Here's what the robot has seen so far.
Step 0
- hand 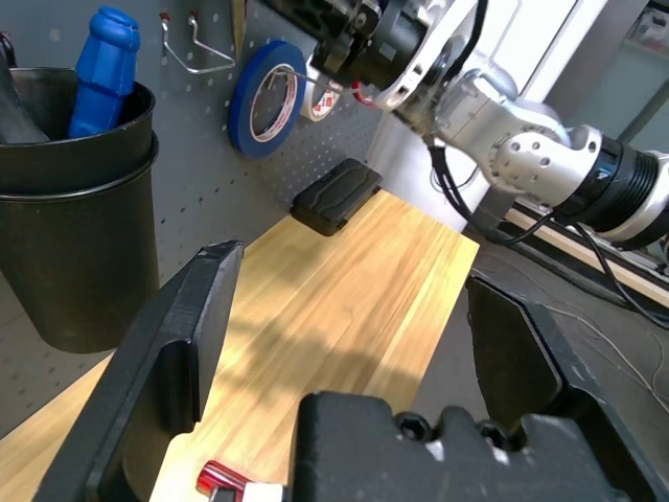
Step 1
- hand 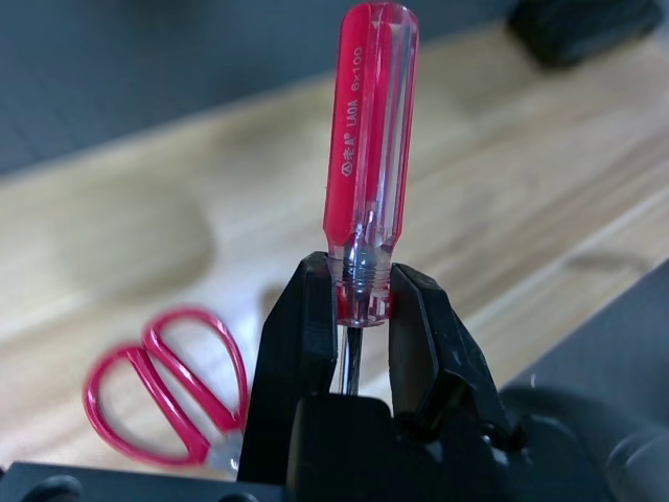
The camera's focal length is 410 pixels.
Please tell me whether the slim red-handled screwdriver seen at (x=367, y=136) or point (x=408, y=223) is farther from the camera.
Point (x=408, y=223).
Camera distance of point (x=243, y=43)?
0.270m.
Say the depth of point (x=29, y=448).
0.234m.
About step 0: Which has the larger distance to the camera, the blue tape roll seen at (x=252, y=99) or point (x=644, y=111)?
Point (x=644, y=111).
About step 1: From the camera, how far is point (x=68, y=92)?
0.228m.
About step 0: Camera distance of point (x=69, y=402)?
0.376m.
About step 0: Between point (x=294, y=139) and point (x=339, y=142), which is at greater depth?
Point (x=339, y=142).
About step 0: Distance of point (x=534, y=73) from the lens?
0.922m.
